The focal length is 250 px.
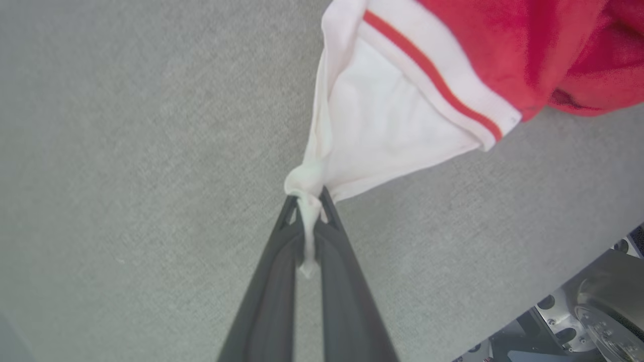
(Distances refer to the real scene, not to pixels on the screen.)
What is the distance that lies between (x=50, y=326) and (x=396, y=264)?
0.32 metres

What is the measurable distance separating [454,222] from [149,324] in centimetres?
24.8

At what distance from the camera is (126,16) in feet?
0.59

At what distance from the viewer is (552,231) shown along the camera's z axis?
0.17 m

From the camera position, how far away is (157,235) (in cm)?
18.5

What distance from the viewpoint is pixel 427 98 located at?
0.15 m

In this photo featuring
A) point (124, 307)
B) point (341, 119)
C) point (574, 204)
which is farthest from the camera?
point (124, 307)

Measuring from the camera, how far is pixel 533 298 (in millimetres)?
177

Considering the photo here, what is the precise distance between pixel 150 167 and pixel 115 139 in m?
0.04

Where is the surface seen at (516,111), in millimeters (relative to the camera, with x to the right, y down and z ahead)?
(122, -38, 149)

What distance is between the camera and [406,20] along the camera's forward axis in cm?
14.7

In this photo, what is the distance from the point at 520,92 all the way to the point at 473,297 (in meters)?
0.14

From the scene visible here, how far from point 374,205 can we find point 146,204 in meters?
0.17

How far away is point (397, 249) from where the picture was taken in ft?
0.56

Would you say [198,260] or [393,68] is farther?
[198,260]

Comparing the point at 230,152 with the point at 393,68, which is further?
the point at 230,152

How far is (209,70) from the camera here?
0.564 feet

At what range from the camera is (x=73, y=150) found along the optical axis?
0.627 ft

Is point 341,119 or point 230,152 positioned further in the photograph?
point 230,152

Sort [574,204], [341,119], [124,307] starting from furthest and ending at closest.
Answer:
[124,307], [574,204], [341,119]

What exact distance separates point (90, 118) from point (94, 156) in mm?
30

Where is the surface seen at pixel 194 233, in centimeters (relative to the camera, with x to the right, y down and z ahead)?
(-9.2, 4.4, 18.1)

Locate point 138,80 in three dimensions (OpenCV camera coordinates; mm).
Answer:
(-135, -69, 180)
